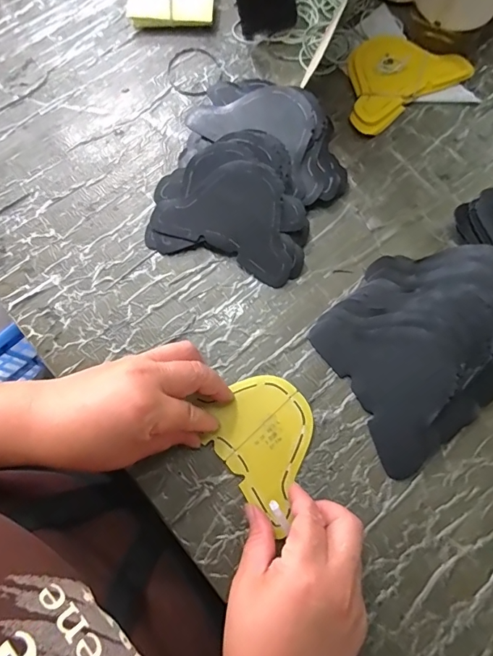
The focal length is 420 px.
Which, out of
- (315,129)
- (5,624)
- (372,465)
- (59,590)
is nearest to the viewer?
(5,624)

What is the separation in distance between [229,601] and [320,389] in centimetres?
16.2

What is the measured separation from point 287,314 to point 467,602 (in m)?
0.247

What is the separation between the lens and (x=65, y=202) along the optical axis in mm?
394

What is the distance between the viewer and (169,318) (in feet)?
1.189

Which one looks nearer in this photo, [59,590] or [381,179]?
[59,590]

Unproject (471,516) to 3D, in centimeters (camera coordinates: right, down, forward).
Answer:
(16.9, 14.1, 31.9)

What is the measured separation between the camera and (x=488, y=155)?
16.07 inches

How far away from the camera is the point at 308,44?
44.5cm

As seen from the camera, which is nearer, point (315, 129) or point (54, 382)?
point (54, 382)

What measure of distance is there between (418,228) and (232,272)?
17.9cm

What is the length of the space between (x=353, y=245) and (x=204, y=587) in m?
0.320

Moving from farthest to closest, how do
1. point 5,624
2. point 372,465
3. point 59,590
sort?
point 372,465 → point 59,590 → point 5,624

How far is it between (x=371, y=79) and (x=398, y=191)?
0.126 metres

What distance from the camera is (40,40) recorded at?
17.60 inches

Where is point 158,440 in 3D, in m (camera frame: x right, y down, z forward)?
(-0.062, 0.078, 0.290)

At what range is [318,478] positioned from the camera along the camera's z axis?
0.326 meters

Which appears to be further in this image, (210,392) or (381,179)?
(381,179)

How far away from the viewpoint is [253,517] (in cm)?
30.3

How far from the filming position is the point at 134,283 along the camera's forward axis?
372 millimetres

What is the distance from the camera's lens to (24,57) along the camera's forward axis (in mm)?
440

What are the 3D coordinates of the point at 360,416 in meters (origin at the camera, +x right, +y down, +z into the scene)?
(0.092, 0.072, 0.340)

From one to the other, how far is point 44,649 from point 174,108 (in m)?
0.444
